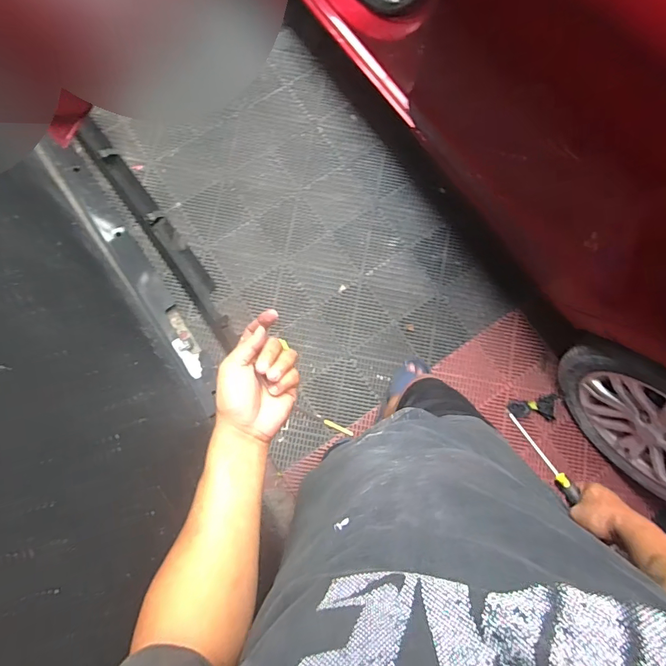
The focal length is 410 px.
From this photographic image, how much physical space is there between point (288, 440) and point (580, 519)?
0.95m

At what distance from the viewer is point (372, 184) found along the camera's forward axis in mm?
1578

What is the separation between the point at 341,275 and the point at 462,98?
66.8 cm

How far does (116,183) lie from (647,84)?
1.63 metres

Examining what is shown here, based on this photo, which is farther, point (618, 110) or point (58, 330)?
point (618, 110)

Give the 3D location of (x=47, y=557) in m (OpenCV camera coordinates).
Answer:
(-0.305, 0.239, 0.448)

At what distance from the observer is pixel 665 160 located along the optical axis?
96.3 centimetres

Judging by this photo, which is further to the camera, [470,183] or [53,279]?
[470,183]

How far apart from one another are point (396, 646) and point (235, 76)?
6.314 ft

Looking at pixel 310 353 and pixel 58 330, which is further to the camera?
pixel 310 353

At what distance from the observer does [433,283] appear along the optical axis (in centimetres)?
153.4

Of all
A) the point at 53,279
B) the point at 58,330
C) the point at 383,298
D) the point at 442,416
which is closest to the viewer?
the point at 442,416

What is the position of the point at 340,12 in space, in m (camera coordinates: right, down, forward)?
(0.025, -1.050, 1.333)

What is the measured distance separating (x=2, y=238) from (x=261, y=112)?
1157 mm

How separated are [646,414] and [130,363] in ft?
4.60

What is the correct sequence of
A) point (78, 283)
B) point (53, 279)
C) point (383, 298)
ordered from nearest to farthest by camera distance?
1. point (53, 279)
2. point (78, 283)
3. point (383, 298)

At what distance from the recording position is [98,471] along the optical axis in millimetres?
613

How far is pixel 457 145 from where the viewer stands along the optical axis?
1305 mm

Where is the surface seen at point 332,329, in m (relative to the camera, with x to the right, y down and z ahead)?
(-0.001, -0.014, 1.488)

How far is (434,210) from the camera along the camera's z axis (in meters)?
1.58

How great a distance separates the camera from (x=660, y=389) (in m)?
1.03

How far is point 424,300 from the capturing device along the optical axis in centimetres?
152.2

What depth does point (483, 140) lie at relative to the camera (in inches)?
49.37
